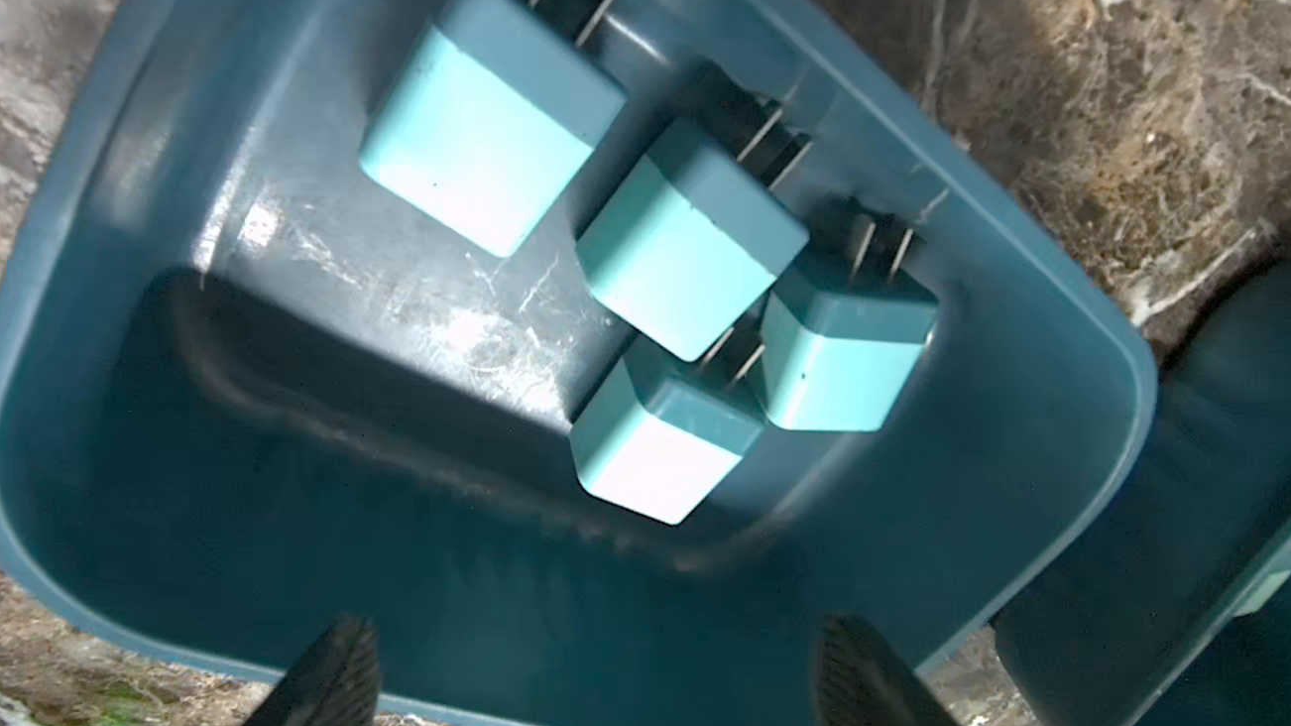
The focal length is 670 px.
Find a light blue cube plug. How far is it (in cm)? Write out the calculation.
Location: (499, 112)
Edge pixels: (425, 213), (551, 29)
Apparent span = √((551 − 425)² + (213 − 29)²) = 223 px
Real span ≈ 4.4 cm
Depth = focal length × real span ÷ apparent span = 670 × 4.4 ÷ 223 = 13.2 cm
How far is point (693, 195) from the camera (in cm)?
15.4
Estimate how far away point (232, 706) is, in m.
0.239
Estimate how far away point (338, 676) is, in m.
0.082
